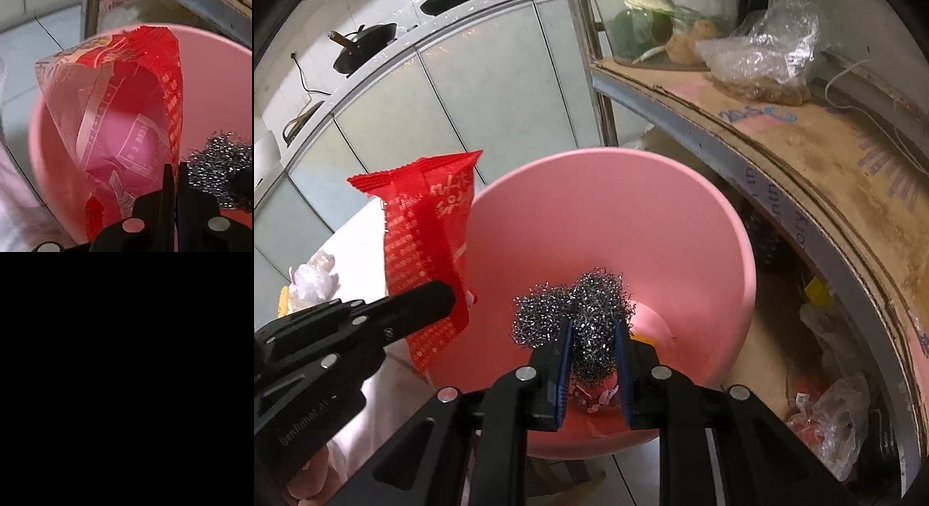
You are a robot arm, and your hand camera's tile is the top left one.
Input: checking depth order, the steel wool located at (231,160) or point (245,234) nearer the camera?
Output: point (245,234)
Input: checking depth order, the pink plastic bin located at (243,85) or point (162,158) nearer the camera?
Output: point (162,158)
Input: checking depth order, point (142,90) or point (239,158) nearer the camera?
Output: point (142,90)
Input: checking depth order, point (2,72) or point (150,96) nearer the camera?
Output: point (150,96)
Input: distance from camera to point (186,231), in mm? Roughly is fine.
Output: It's about 78 millimetres away.
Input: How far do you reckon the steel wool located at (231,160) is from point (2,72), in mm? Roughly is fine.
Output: roughly 277 millimetres
